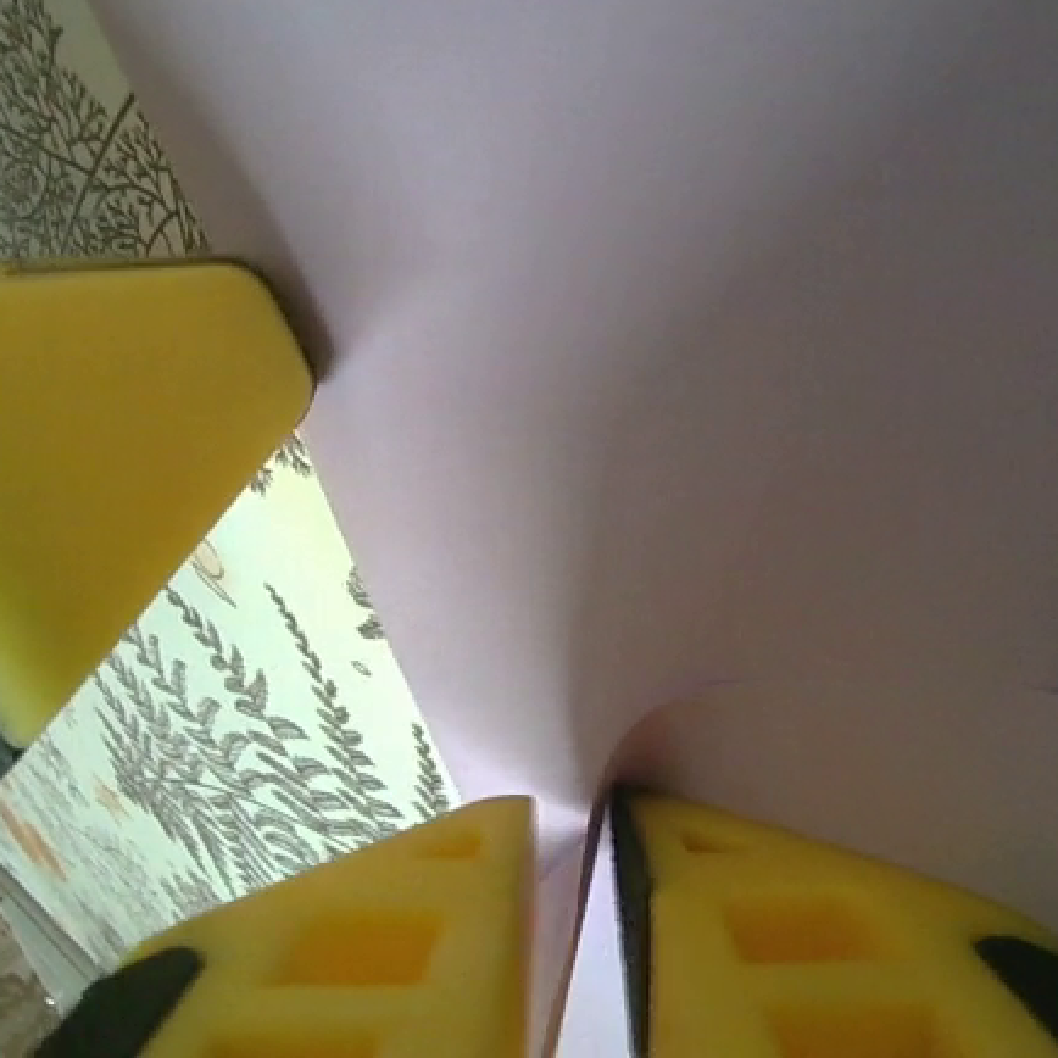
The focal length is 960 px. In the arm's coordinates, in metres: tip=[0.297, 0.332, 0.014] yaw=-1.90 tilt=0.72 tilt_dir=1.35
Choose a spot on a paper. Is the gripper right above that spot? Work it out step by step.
Paper: pixel (815, 291)
Where the gripper would land: (603, 819)
Error right in the picture ≈ 0.017 m
Error up in the picture ≈ 0.059 m
Picture right, in the arm's axes = (cos(yaw), sin(yaw)) = (cos(-1.90), sin(-1.90)) = (-0.323, -0.946)
Picture up, in the arm's axes = (-sin(yaw), cos(yaw)) = (0.946, -0.323)
Move = error right × picture right + error up × picture up = 0.017 × (-0.323, -0.946) + 0.059 × (0.946, -0.323) = (0.050, -0.035) m
Goal = tip + move = (0.297, 0.332) + (0.050, -0.035) = (0.347, 0.297) m
Distance to move = √(0.050² + (-0.035)²) = 0.061 m
Lined up (within 0.02 m)? 0.061 ≥ 0.02, so no
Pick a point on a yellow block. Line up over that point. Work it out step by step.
Yellow block: pixel (28, 437)
Where the gripper would land: (603, 819)
Error right in the picture ≈ -0.028 m
Error up in the picture ≈ 0.047 m
Picture right, in the arm's axes = (cos(yaw), sin(yaw)) = (cos(-1.90), sin(-1.90)) = (-0.323, -0.946)
Picture up, in the arm's axes = (-sin(yaw), cos(yaw)) = (0.946, -0.323)
Move = error right × picture right + error up × picture up = -0.028 × (-0.323, -0.946) + 0.047 × (0.946, -0.323) = (0.054, 0.011) m
Goal = tip + move = (0.297, 0.332) + (0.054, 0.011) = (0.351, 0.343) m
Distance to move = √(0.054² + 0.011²) = 0.055 m
Lined up before moving (within 0.02 m)? 0.055 ≥ 0.02, so no
